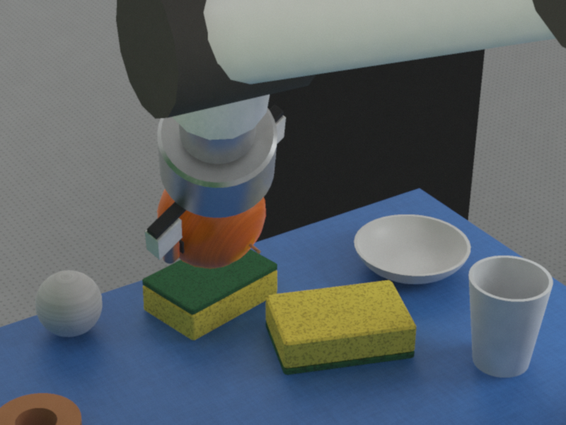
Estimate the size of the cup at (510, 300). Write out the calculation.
Real size: about 10.0 cm
Endpoints: (510, 256), (510, 377)
Size in the image = 377 - 256 = 121 px
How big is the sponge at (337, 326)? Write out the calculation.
Real size: about 12.0 cm
Endpoints: (270, 335), (411, 318)
Size in the image = sqrt((411 - 270)^2 + (335 - 318)^2) = 142 px
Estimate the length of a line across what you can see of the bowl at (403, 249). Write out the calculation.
Real size: about 10.5 cm
Endpoints: (356, 249), (470, 249)
Size in the image = 470 - 356 = 114 px
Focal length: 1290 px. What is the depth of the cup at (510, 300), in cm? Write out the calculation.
Distance from the camera = focal length * real size / size in the image = 1290 * 10.0 / 121 = 106.6 cm
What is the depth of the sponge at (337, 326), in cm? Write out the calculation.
Distance from the camera = focal length * real size / size in the image = 1290 * 12.0 / 142 = 109.0 cm
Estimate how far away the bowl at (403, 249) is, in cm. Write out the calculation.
Distance from the camera = focal length * real size / size in the image = 1290 * 10.5 / 114 = 118.8 cm
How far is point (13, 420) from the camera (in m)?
0.982
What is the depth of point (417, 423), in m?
1.014
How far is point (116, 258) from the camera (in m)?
2.969
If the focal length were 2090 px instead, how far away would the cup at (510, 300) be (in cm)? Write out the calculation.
Distance from the camera = focal length * real size / size in the image = 2090 * 10.0 / 121 = 172.7 cm
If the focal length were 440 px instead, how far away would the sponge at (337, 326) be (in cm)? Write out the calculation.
Distance from the camera = focal length * real size / size in the image = 440 * 12.0 / 142 = 37.2 cm
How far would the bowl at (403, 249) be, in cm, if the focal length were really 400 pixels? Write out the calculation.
Distance from the camera = focal length * real size / size in the image = 400 * 10.5 / 114 = 36.8 cm
